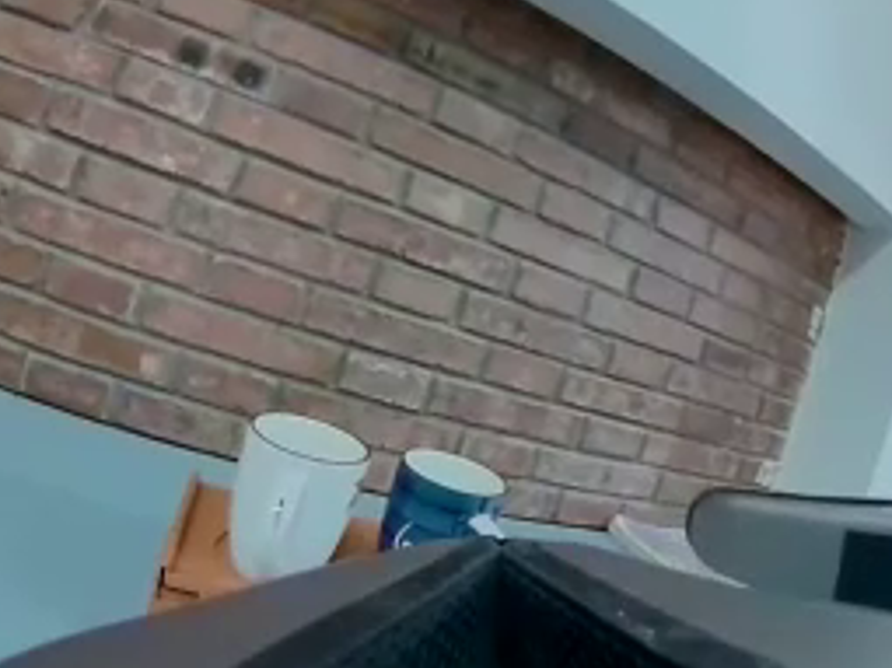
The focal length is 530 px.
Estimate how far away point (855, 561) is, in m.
0.114
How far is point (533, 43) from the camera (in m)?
0.678
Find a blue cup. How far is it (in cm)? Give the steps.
Pixel: (435, 494)
Edges: (389, 496), (496, 513)
Size in the image = √((496 − 389)² + (513 − 496)²) = 108 px
Real size ≈ 6.8 cm
Depth = focal length × real size / size in the image = 530 × 6.8 / 108 = 33.4 cm
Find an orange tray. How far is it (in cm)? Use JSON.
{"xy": [197, 536], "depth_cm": 29.1}
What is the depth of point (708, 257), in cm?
80.9
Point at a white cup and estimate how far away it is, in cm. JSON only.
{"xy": [292, 487], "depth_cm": 26.9}
